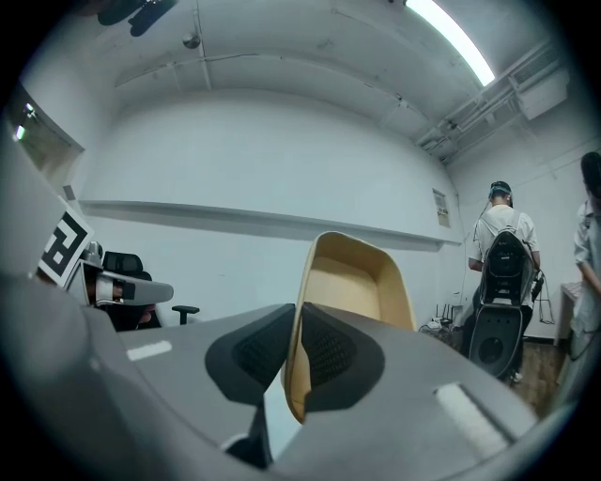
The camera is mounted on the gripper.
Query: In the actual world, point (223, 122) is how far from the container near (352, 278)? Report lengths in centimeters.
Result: 179.4
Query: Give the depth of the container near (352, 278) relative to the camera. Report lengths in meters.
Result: 0.162
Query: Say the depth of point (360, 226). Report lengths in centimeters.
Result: 131.9
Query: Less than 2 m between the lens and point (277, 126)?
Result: yes
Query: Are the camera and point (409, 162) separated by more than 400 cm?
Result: no
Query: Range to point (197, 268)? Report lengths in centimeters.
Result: 105.1
